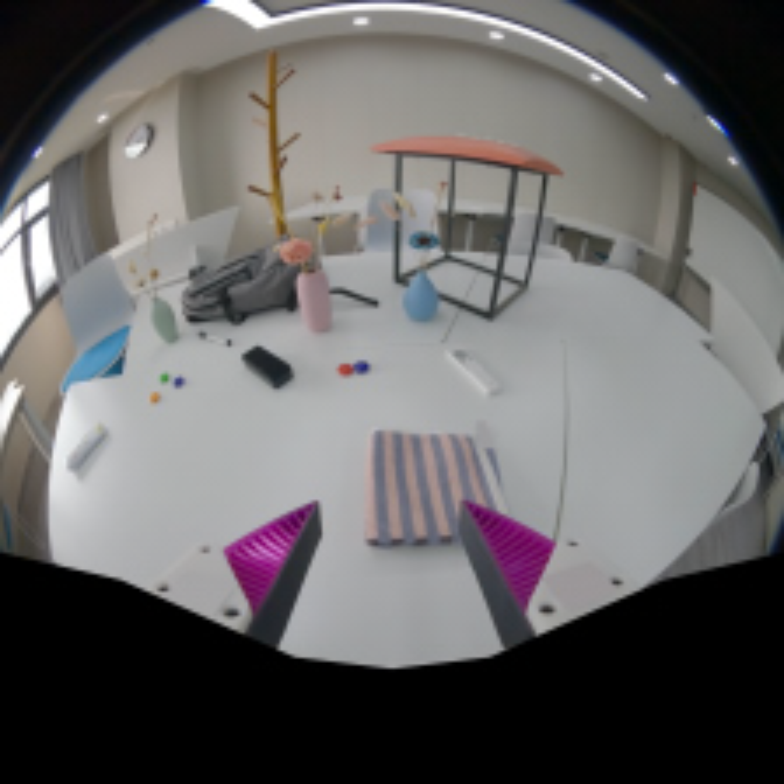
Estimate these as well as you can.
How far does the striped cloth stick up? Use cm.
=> 2.6 cm
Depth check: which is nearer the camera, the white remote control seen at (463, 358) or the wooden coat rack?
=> The white remote control
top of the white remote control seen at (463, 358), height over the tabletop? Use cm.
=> 1.5 cm
